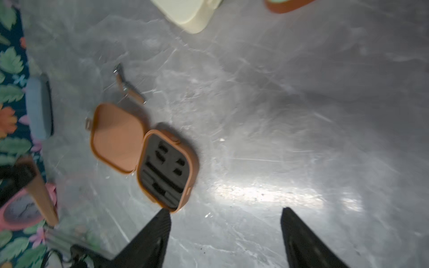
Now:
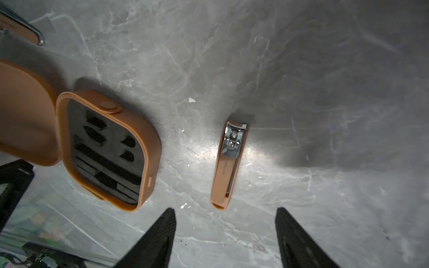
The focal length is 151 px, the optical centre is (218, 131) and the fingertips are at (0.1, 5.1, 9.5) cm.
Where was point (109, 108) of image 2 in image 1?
[174, 140]
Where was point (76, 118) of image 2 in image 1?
[152, 145]
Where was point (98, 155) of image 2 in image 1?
[157, 170]
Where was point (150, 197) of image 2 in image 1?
[184, 206]
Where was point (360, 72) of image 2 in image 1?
[315, 131]
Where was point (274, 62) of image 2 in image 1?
[269, 122]
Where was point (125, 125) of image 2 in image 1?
[182, 151]
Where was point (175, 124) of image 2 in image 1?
[210, 154]
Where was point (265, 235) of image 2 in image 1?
[266, 246]
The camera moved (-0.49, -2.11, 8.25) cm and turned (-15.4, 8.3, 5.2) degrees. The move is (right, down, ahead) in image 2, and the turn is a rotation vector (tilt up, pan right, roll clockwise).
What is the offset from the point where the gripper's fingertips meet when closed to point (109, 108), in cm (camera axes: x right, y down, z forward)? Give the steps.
In image 1: (174, 140)
Lens distortion: small
Corrected for the turn = (174, 140) rotated by (15.4, -8.3, -5.2) degrees = (147, 104)
Shift in x = 147 − 109 = 38 px
Pixels from centre = 147 − 218 = -71 px
Depth = (focal length × move right − pixels from centre × move ahead) ÷ shift = (151 × (-0.49) − (-71) × 8.25) ÷ 38 = (-73.99 − (-585.75)) ÷ 38 = 511.76 ÷ 38 = 13.5 cm
Right of the camera ≈ -9.8 cm
Down from the camera ≈ -1.9 cm
From the fingertips = (right, down, depth) − fingertips = (-9.8, -1.9, 13.5) − (0.1, 5.1, 9.5) = (-9.9, -7.0, 4.0) cm
Between the fingers? no
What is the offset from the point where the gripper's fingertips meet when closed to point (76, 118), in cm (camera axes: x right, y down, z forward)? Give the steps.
In image 1: (152, 145)
Lens distortion: small
Corrected for the turn = (152, 145) rotated by (15.4, -8.3, -5.2) degrees = (123, 111)
Shift in x = 123 − 76 = 47 px
Pixels from centre = 123 − 218 = -95 px
Depth = (focal length × move right − pixels from centre × move ahead) ÷ shift = (151 × (-0.49) − (-95) × 8.25) ÷ 47 = (-73.99 − (-783.75)) ÷ 47 = 709.76 ÷ 47 = 15.1 cm
Right of the camera = (x − centre x) × depth ÷ focal length = (76 − 218) × 15.1 ÷ 151 = -14.2 cm
Down from the camera = (y − centre y) × depth ÷ focal length = (118 − 131) × 15.1 ÷ 151 = -1.3 cm
From the fingertips = (right, down, depth) − fingertips = (-14.2, -1.3, 15.1) − (0.1, 5.1, 9.5) = (-14.3, -6.4, 5.6) cm
Between the fingers? no
